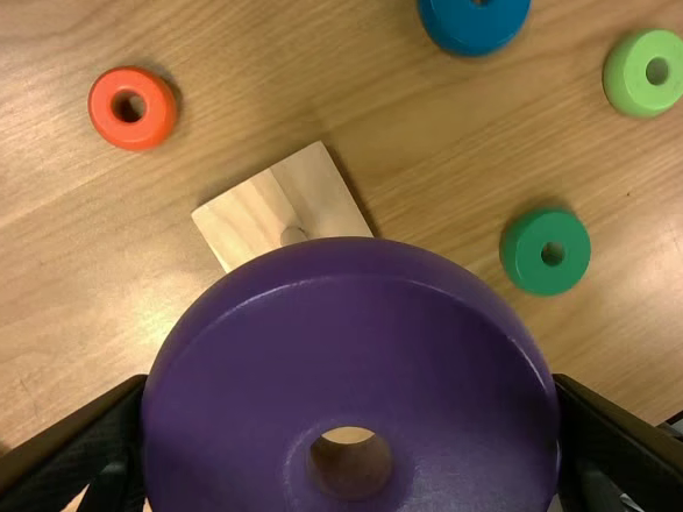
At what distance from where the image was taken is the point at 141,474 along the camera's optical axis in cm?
7.9

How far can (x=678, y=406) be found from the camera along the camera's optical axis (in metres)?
0.35

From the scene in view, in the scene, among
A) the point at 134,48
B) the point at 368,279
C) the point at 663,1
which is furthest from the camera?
the point at 663,1

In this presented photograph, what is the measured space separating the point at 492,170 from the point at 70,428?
277mm

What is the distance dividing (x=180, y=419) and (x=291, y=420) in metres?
0.02

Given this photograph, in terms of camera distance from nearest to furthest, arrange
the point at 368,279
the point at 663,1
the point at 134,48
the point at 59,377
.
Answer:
the point at 368,279 < the point at 134,48 < the point at 59,377 < the point at 663,1

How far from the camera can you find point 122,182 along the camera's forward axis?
0.846 ft

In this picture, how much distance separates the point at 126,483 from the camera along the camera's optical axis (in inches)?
3.08

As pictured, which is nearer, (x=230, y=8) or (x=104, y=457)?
(x=104, y=457)

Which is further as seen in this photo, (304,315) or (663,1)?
(663,1)

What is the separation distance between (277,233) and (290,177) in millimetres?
32

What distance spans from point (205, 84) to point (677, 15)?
1.019 ft

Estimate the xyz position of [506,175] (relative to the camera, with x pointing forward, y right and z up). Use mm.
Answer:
(296, 108, 53)

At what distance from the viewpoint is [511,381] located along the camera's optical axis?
0.07m

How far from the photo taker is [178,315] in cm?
27.5

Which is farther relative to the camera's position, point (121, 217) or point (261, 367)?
point (121, 217)

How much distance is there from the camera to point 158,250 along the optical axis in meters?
0.27

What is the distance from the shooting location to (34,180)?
0.820ft

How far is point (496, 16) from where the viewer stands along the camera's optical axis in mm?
258

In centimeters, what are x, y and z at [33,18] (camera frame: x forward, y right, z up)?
(23.6, -16.3, 12.6)

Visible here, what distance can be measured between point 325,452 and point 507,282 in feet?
0.81

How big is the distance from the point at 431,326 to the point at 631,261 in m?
0.32

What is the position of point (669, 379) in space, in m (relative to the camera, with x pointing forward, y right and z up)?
(0.345, 0.251, -0.095)
